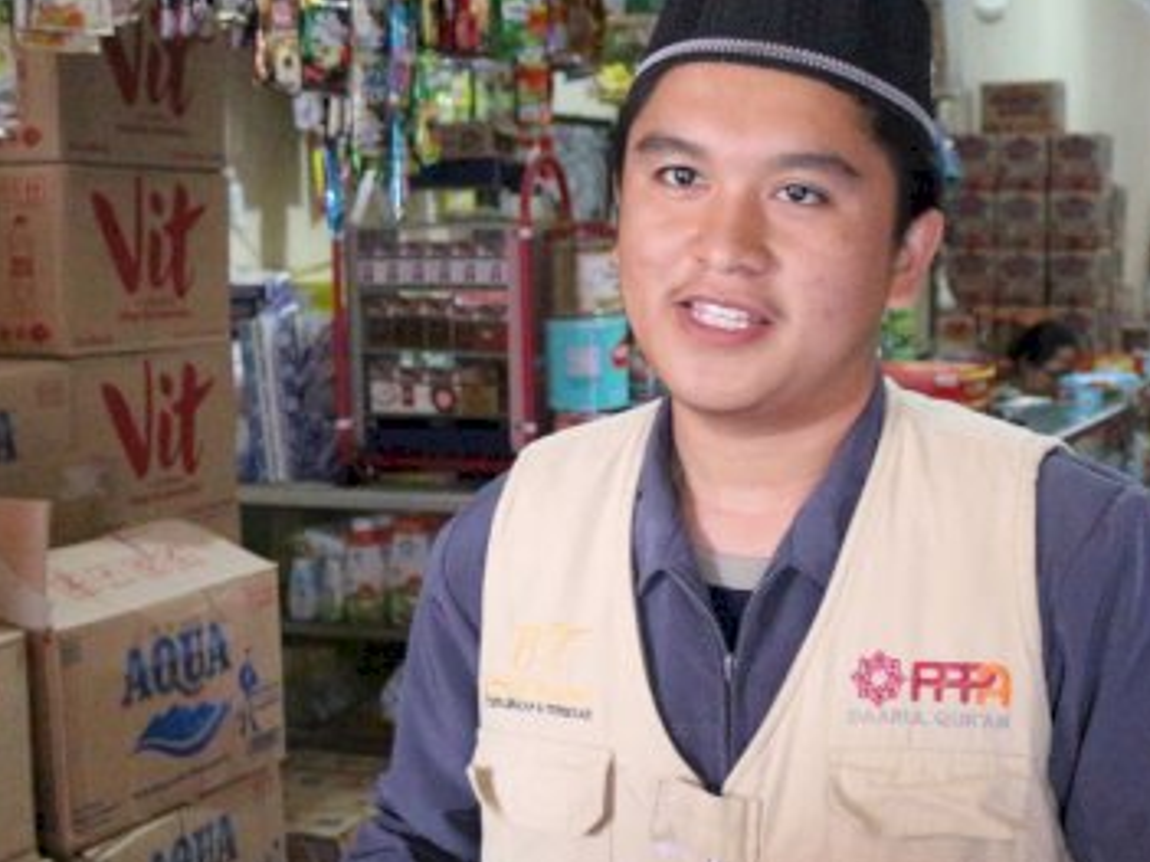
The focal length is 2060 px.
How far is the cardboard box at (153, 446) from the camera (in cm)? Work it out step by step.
Edge pixels: (151, 349), (151, 519)
Physical size ≈ 30.2 cm
Size in pixels = 519 - 349 = 170 px
Depth = focal length * physical size / size in pixels = 2060 * 30.2 / 170 = 366.0 cm
